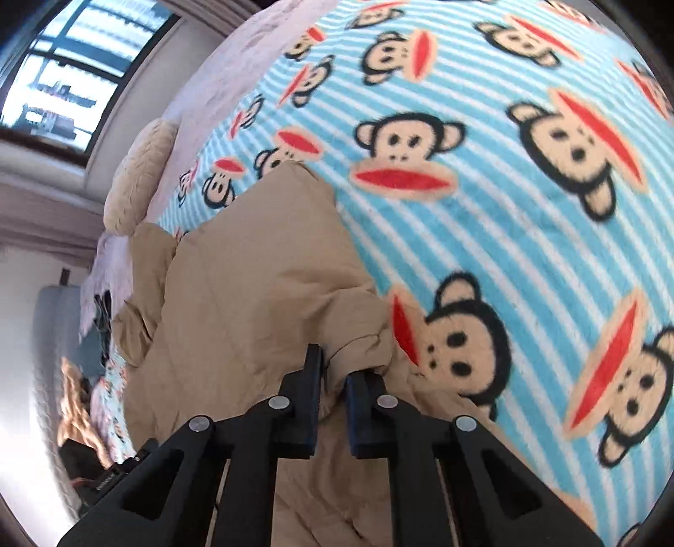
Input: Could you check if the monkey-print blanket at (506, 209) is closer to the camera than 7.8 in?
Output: yes
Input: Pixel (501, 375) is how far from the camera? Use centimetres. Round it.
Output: 10 cm from the camera.
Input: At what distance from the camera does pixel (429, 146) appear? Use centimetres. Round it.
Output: 13 cm, roughly.
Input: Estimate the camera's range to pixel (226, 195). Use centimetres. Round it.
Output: Pixel (226, 195) sits about 27 cm away.
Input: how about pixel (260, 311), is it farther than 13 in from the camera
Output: no
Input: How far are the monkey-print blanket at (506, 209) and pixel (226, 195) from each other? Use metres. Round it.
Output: Somewhere around 0.27 m.
